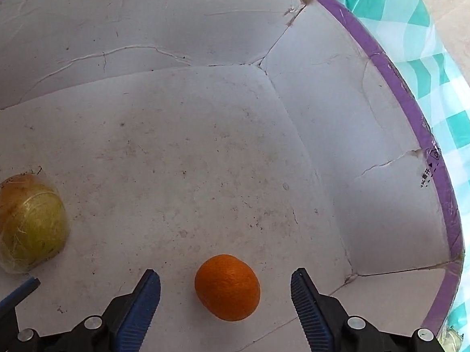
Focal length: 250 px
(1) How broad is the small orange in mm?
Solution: 42 millimeters
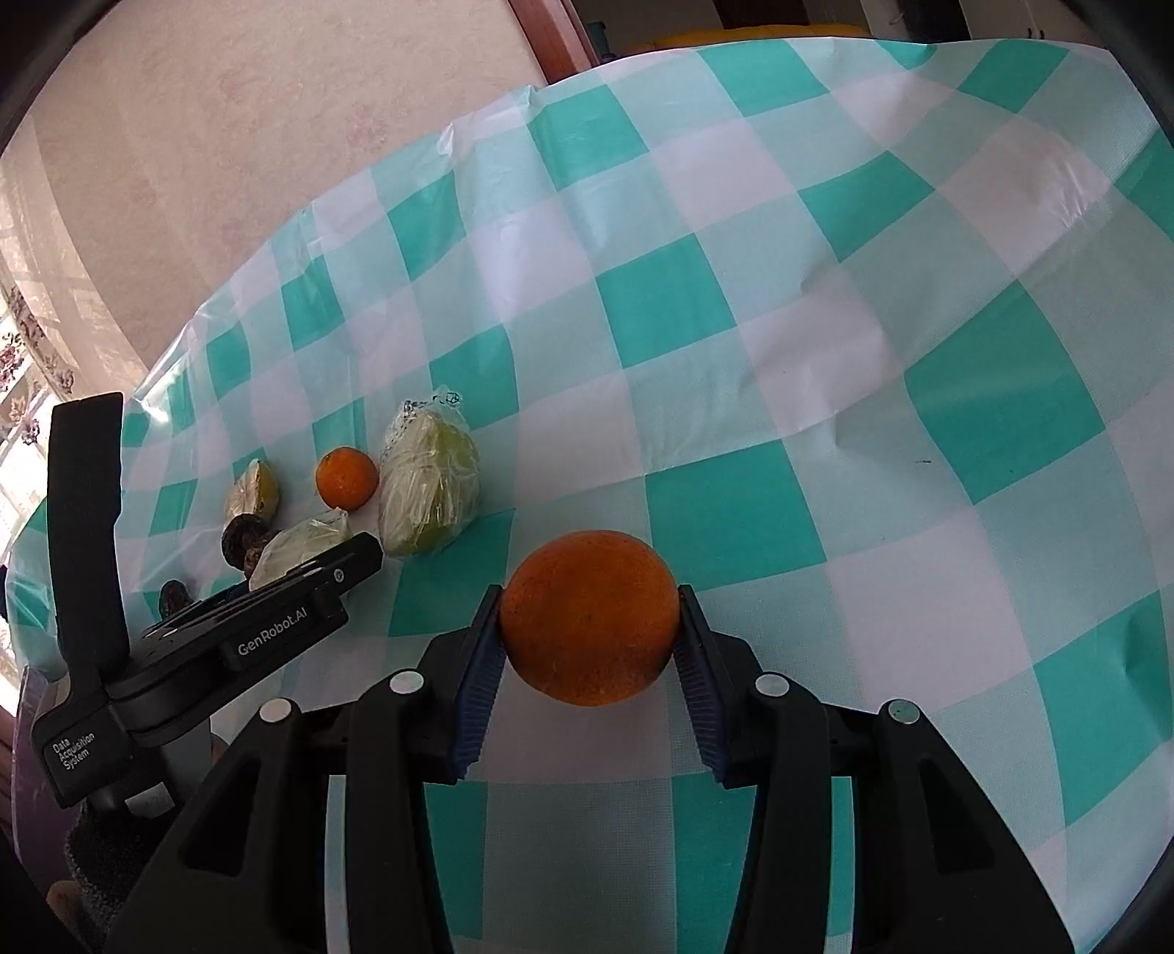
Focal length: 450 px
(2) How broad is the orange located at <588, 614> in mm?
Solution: 42 millimeters
